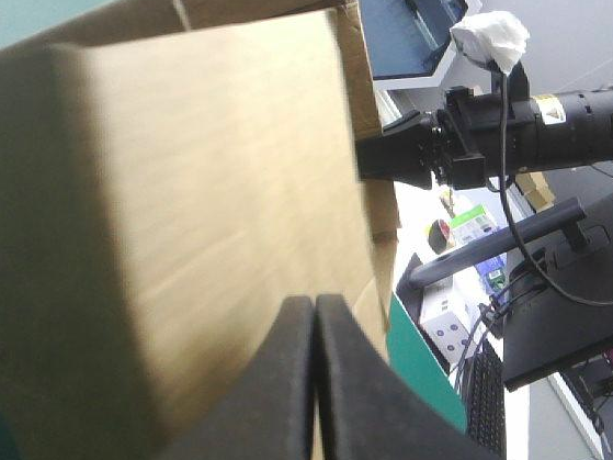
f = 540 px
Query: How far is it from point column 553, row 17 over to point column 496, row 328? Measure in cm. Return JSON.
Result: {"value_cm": 274}
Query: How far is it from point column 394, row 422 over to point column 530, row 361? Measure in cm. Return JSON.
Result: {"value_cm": 87}
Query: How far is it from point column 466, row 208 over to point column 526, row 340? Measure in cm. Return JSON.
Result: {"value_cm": 83}
